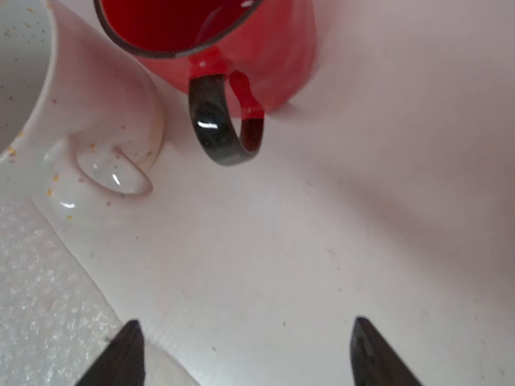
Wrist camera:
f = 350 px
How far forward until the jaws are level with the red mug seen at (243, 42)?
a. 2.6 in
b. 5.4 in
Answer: a
